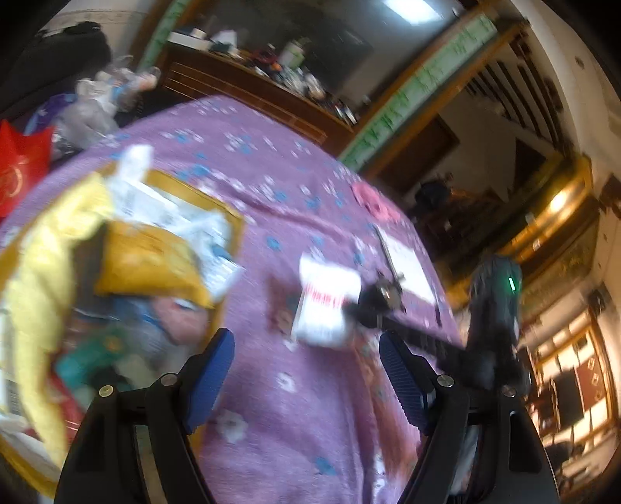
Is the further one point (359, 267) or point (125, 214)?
point (359, 267)

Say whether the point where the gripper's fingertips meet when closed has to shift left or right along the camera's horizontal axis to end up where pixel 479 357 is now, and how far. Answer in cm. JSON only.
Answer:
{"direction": "right", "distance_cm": 12.5}

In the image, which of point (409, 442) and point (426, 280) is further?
point (426, 280)

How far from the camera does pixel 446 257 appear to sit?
235.5 centimetres

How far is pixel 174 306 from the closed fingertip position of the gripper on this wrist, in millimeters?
92

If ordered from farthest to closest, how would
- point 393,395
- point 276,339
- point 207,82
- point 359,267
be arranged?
point 207,82 → point 359,267 → point 393,395 → point 276,339

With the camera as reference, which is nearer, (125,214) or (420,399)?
(420,399)

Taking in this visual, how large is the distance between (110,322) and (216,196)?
9.46 inches

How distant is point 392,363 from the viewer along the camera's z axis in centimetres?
9.8

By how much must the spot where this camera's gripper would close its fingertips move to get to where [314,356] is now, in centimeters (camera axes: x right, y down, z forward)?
(0.9, 6.4, 12.1)

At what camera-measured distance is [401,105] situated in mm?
1135

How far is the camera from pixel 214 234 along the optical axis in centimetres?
18.8

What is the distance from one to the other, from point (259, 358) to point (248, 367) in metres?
0.015

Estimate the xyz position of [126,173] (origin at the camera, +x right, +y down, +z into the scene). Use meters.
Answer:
(-0.187, -0.097, 0.181)

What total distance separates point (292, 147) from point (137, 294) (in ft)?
1.972

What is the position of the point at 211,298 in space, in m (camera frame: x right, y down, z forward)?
(-0.068, 0.023, 0.161)

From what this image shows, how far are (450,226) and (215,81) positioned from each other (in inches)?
147.71

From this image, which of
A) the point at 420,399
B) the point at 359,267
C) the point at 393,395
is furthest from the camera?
the point at 359,267

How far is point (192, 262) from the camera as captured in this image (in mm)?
157

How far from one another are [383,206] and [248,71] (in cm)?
96.7

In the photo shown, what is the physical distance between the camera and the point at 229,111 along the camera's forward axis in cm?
53.1

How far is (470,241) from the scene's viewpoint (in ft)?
7.039

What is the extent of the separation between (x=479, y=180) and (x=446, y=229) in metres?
1.875

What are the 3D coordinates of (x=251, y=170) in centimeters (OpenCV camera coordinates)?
(-10.2, -18.3, 41.2)

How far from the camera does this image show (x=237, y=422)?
0.512 feet

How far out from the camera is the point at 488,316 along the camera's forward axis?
0.140 metres

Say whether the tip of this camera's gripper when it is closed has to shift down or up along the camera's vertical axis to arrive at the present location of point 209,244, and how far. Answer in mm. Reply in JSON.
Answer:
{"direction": "up", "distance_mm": 53}
